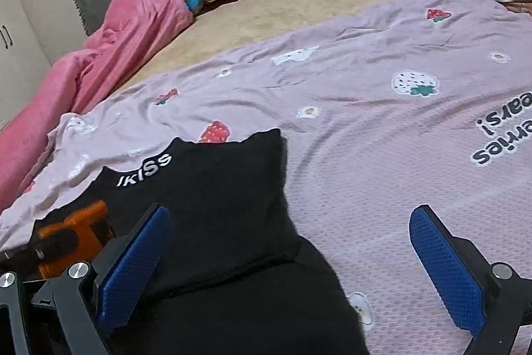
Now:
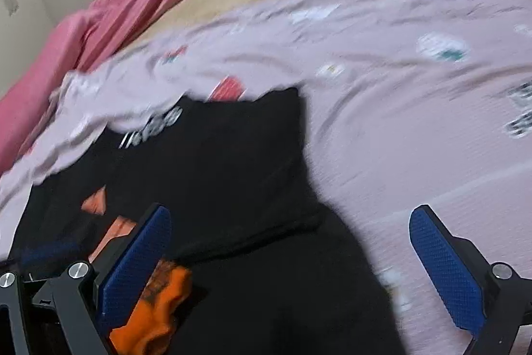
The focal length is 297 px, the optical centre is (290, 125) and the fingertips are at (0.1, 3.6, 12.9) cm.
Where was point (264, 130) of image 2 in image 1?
[247, 171]
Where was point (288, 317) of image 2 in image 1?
[269, 336]
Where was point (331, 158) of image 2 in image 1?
[307, 196]
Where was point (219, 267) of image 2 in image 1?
[207, 295]
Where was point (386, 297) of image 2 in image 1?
[356, 317]
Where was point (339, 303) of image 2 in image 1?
[312, 322]
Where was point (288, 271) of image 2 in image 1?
[269, 296]
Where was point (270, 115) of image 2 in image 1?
[252, 158]
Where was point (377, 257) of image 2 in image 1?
[347, 283]
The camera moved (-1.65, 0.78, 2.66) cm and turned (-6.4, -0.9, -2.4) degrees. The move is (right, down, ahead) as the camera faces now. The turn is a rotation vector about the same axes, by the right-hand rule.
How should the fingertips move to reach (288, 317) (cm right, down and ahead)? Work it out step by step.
Match in image 1: (269, 336)
Lens distortion: too large to triangulate
Depth by eye ≈ 14.9 cm
Right of the camera ≈ -0.1 cm
Down from the camera ≈ 11.3 cm
Offset = (right, down, depth) - fingertips = (-0.1, 11.3, 14.9) - (0.1, 3.6, 12.9) = (-0.2, 7.7, 2.0) cm
If I closed now, would that point be between the fingertips? no
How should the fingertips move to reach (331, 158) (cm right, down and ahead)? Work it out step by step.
Match in image 1: (307, 196)
Lens distortion: small
Without the rotation = (307, 196) rotated by (6.4, 0.9, 2.4) degrees = (309, 162)
Shift in x = 309 - 331 = -22 px
Pixels from centre = 309 - 290 = 19 px
Depth = (focal length * move right - pixels from centre * move ahead) / shift = (297 * (-1.65) - 19 * 2.66) / (-22) = (-490.05 - 50.54) / (-22) = -540.59 / (-22) = 24.6 cm
Right of the camera = (x - centre x) * depth / focal length = (331 - 290) * 24.6 / 297 = 3.4 cm
Down from the camera = (y - centre y) * depth / focal length = (158 - 125) * 24.6 / 297 = 2.7 cm
Offset = (right, down, depth) - fingertips = (3.4, 2.7, 24.6) - (0.1, 3.6, 12.9) = (3.3, -0.9, 11.7) cm
If I closed now, would that point be between the fingertips? no
